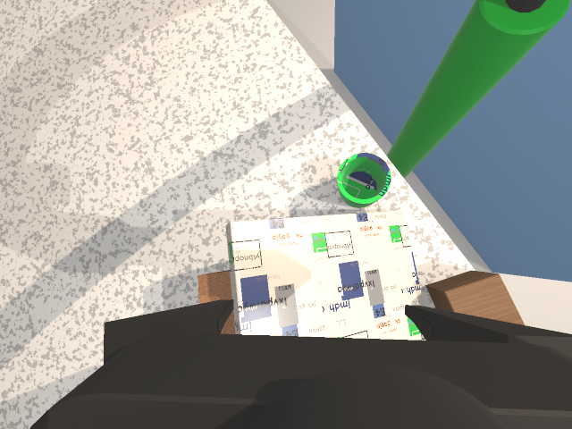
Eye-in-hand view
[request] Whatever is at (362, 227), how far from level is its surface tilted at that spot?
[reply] ~32 degrees
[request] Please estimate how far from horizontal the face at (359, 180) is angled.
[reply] ~0 degrees
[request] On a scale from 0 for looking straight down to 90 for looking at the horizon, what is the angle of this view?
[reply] ~13 degrees
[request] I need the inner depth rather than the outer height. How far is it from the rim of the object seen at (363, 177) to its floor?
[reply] ~4.0 centimetres
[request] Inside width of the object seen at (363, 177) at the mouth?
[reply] ~4.4 centimetres
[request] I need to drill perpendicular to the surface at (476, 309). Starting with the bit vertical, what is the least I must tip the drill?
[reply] ~0 degrees
